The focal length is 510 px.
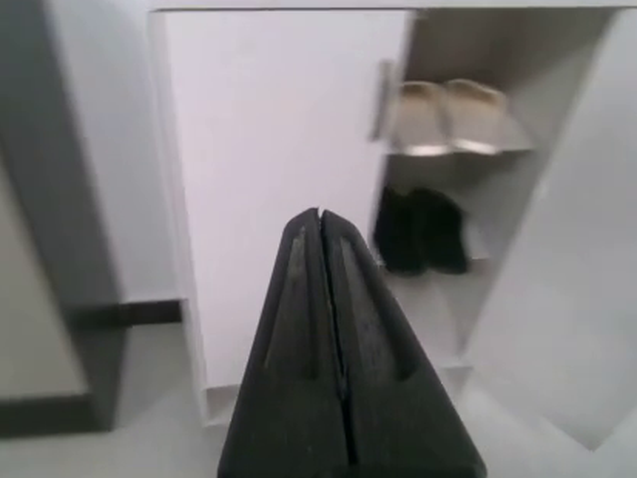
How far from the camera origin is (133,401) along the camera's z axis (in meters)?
1.09

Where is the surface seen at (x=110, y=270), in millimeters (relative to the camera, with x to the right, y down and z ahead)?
(-453, 69, 1073)

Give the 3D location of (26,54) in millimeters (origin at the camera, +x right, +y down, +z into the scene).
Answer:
(-397, -251, 668)

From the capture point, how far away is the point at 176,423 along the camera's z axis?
1073 mm

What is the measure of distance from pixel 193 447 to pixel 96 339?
308 millimetres

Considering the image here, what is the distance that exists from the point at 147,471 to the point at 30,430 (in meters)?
0.26

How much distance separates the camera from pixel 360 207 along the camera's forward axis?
72.7cm

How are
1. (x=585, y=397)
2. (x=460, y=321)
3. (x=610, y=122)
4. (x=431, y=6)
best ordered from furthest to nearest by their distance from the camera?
(x=460, y=321) → (x=585, y=397) → (x=610, y=122) → (x=431, y=6)

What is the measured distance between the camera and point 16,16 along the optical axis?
0.64 m

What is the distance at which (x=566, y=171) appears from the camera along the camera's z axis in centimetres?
73.5

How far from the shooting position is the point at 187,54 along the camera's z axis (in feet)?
1.78

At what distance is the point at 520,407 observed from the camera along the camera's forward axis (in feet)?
3.84

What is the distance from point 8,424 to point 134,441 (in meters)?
0.25

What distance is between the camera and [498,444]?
1.11 meters

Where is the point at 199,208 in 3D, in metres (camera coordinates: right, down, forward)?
(-0.162, -0.040, 0.680)

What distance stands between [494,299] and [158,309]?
767mm

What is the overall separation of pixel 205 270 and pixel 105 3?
0.45 metres

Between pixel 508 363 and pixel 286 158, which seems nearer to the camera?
pixel 286 158

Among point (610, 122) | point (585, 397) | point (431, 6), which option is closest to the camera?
point (431, 6)

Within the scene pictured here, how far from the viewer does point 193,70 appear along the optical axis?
1.820 feet

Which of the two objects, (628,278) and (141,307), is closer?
(628,278)

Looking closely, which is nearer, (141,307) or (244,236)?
(244,236)

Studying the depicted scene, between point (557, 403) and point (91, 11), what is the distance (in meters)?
1.01
